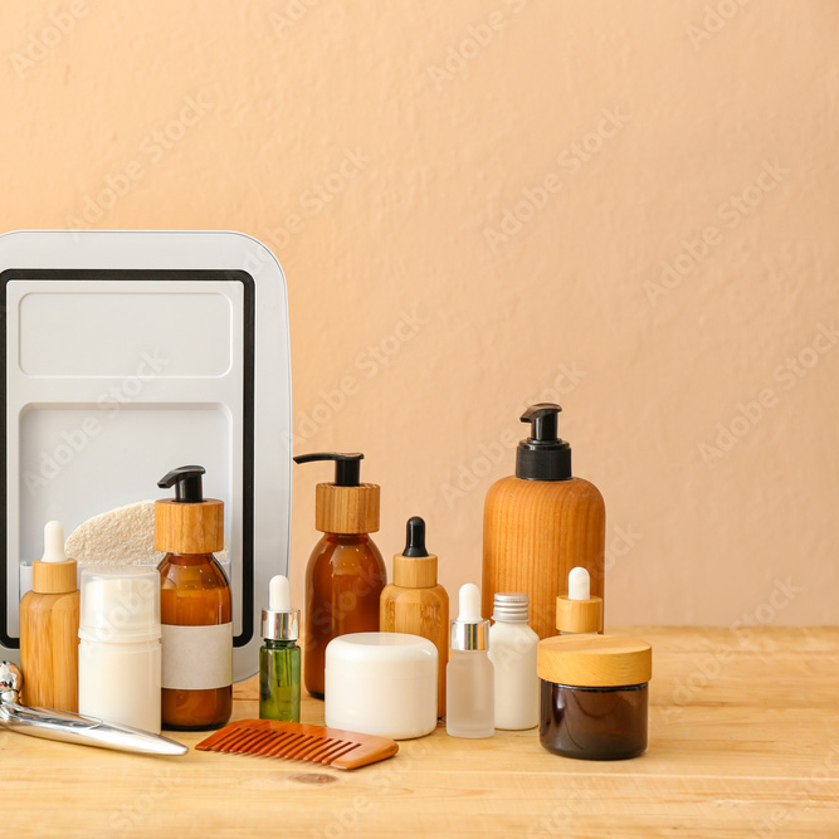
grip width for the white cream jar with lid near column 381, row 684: 5.9 cm
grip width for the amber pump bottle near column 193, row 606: 3.7 cm
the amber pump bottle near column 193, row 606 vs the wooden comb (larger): the amber pump bottle
